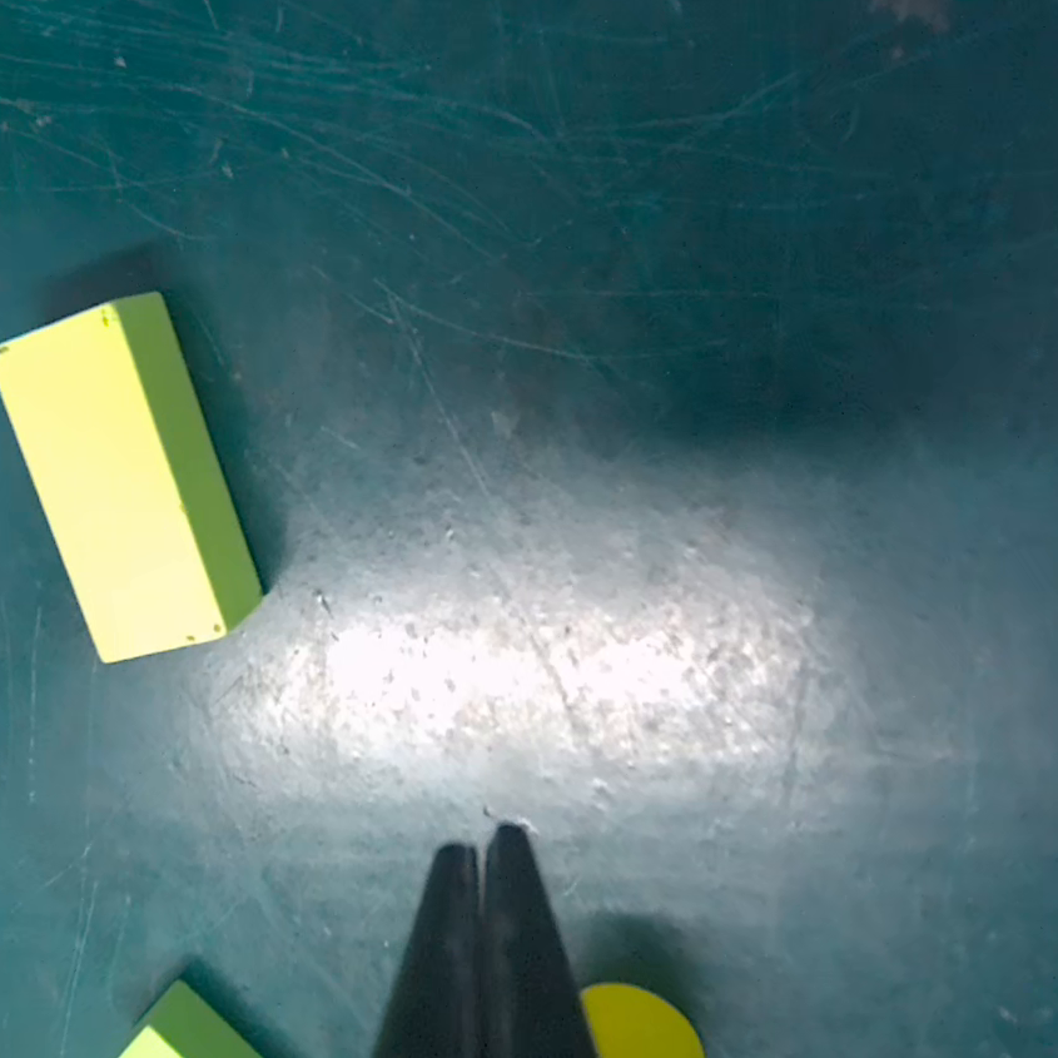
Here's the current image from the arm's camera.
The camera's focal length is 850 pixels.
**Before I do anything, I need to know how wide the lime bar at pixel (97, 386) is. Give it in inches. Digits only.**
1.3

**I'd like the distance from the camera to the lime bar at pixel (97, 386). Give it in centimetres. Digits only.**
15.1

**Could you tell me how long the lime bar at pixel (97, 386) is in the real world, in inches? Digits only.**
2.3

